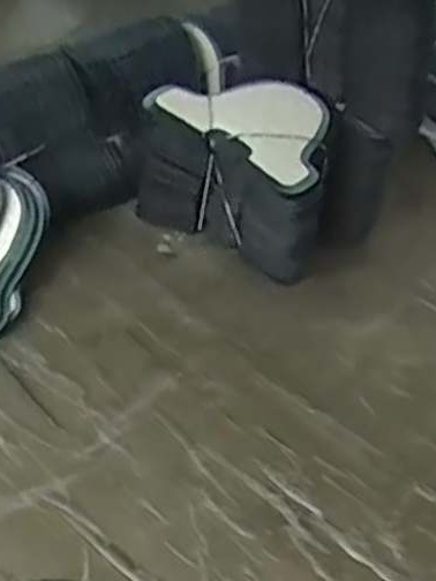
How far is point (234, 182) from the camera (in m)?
0.517
